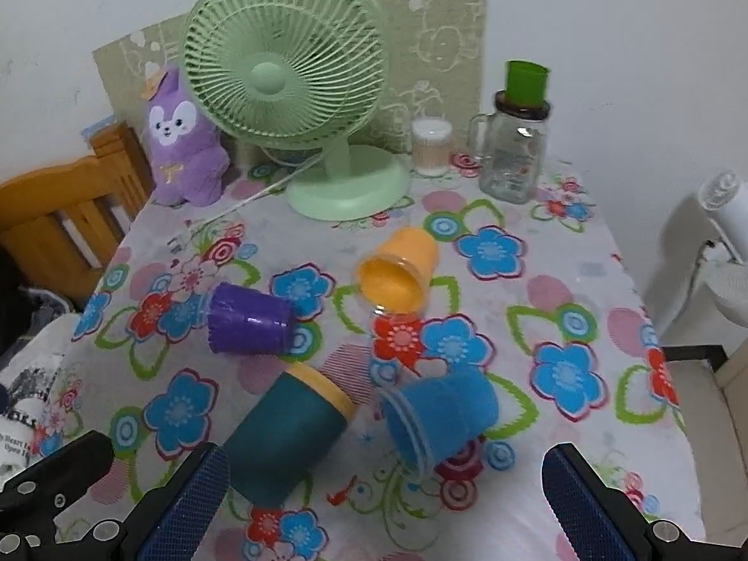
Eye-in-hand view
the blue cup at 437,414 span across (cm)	6.1
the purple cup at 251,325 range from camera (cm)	33.7
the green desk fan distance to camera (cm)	30.1
